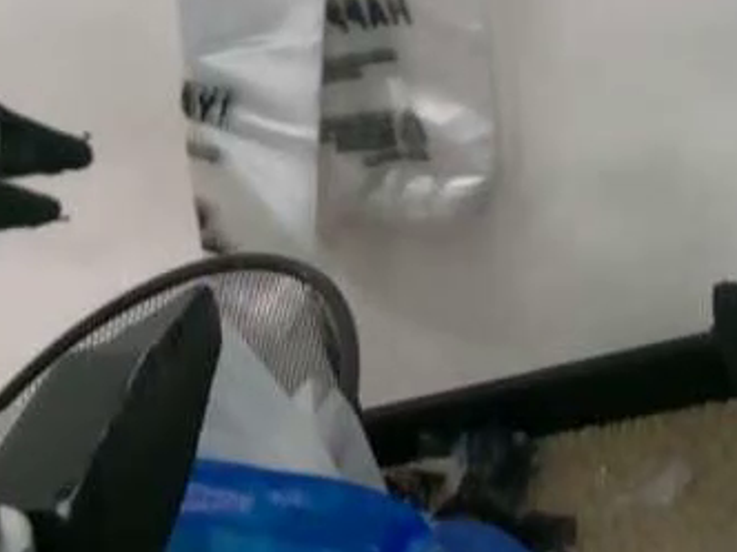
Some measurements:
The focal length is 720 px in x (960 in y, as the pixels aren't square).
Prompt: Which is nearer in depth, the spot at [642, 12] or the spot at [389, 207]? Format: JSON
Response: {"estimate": "spot at [642, 12]"}

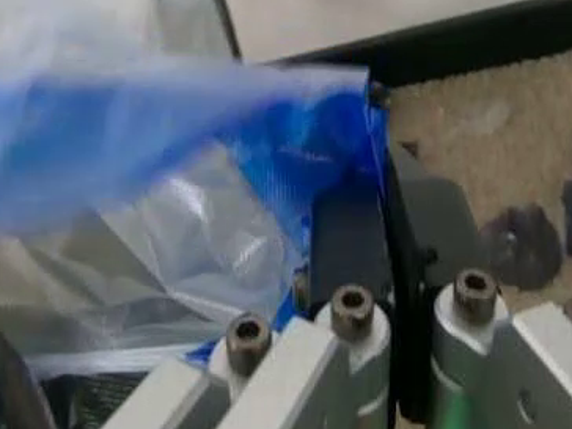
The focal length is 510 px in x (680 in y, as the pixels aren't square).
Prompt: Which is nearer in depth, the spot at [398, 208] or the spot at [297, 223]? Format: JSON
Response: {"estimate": "spot at [398, 208]"}

